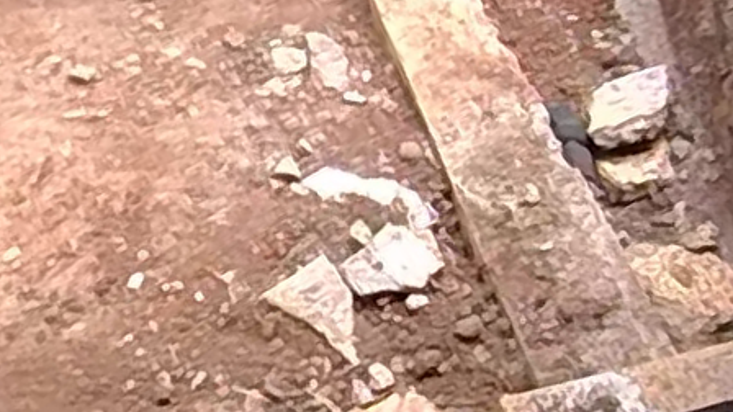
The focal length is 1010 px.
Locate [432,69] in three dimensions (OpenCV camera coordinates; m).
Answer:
(0.081, -0.167, 1.221)

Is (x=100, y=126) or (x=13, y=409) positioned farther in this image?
(x=100, y=126)

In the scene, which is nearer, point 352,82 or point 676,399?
point 676,399

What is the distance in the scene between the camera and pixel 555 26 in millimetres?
1400

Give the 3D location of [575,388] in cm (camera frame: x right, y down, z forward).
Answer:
(19.5, 16.9, 94.5)

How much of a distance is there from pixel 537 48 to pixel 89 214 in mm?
629

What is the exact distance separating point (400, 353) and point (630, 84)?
49.4 cm

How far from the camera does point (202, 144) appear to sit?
1202mm

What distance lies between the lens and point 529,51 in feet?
4.481

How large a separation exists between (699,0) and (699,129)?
6.66 inches

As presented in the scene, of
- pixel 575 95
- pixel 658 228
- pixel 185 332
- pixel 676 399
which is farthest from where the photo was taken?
pixel 575 95

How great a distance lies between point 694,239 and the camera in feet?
3.862

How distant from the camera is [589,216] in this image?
3.644ft

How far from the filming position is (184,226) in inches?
44.62

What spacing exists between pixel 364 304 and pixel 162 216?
255mm

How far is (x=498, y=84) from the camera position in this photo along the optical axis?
1210 mm

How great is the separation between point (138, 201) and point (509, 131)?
431 mm

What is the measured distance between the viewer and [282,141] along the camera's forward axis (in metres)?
1.201

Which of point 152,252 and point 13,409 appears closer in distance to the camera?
point 13,409

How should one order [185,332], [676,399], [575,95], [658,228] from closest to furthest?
[676,399]
[185,332]
[658,228]
[575,95]

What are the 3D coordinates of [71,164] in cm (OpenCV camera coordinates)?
(-34.1, -5.0, 119.9)

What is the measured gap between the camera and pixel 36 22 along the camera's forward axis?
4.355 ft
